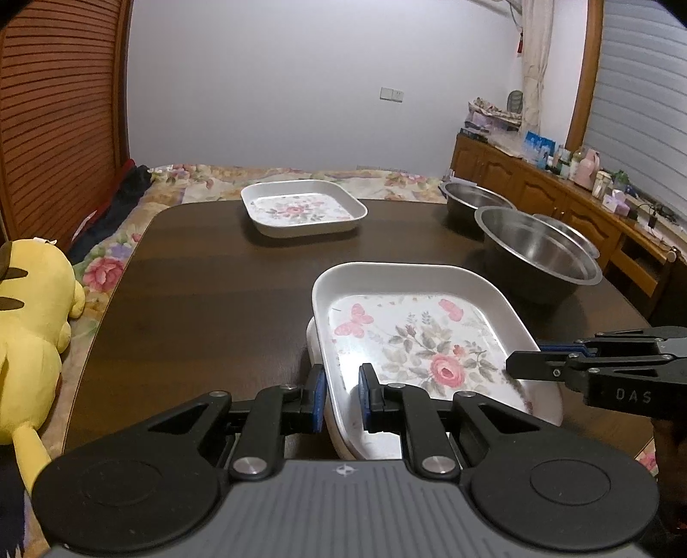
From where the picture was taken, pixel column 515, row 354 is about 178 mm away.
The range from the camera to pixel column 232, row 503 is 49 mm.
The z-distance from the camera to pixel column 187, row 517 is 42 mm.
